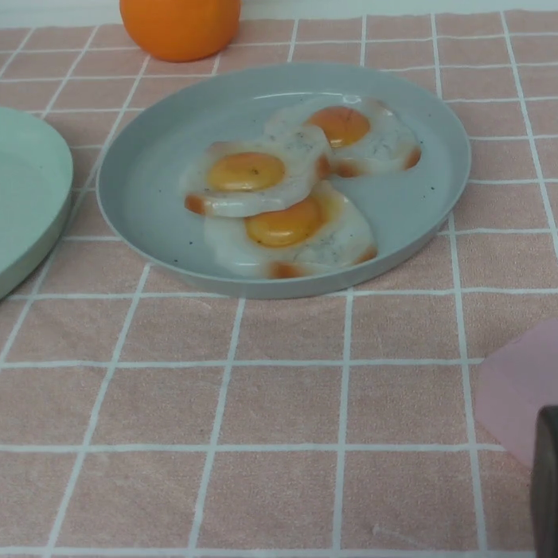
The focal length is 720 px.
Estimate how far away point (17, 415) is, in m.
0.281
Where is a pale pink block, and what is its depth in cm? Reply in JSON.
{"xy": [544, 372], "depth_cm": 23.8}
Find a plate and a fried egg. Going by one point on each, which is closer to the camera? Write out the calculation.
Plate: at (214, 111), depth ≈ 41.8 cm
Fried egg: at (302, 240), depth ≈ 33.3 cm
Compare the depths: 33.3 < 41.8
Answer: fried egg
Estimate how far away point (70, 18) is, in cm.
53.0
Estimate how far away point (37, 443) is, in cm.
27.1
